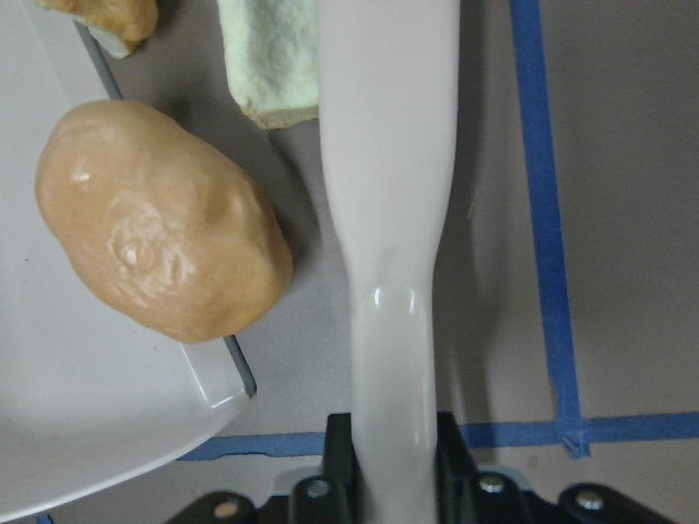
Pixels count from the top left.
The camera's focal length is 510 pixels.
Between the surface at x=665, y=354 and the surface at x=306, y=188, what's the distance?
Roughly 5.8 inches.
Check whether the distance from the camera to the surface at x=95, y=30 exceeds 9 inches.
Nope.
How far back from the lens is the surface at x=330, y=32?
Roughly 5.3 inches.
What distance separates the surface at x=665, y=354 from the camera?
Roughly 7.3 inches.
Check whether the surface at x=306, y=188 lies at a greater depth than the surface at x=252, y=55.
Yep.
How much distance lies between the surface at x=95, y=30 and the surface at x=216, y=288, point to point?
Roughly 4.3 inches.
